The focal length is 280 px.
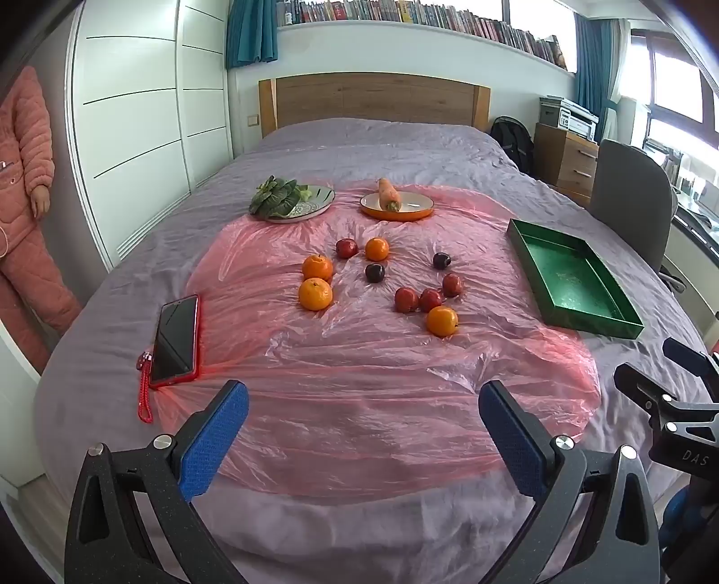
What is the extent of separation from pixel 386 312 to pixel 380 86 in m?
1.75

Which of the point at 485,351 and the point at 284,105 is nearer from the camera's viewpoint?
the point at 485,351

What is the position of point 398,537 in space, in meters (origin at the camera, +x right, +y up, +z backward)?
(0.029, -0.178, -0.153)

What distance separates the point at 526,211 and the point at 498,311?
0.51m

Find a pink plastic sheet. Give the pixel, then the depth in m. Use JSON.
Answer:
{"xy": [359, 381], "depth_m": 0.273}

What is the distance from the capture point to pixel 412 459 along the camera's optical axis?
0.21 metres

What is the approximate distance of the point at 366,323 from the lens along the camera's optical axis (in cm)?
33.5

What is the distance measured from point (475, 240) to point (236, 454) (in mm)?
506

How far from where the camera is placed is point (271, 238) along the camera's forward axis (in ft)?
1.58

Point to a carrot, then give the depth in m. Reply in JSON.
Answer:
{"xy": [398, 205], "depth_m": 0.570}

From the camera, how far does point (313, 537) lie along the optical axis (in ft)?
0.51

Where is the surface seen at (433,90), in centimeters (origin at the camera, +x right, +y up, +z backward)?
(48.4, 140.6, -137.5)

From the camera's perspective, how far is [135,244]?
0.83 m

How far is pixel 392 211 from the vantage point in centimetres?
55.5

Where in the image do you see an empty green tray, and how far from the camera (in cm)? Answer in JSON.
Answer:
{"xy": [570, 280], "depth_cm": 41.3}

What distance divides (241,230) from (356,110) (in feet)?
4.95

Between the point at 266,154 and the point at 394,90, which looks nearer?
the point at 266,154

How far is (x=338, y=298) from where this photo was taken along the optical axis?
37.1 cm

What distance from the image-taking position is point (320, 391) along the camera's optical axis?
265mm

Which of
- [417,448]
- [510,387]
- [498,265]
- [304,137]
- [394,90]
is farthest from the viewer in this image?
[394,90]

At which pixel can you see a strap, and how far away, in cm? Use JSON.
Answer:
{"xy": [145, 389], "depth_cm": 25.3}
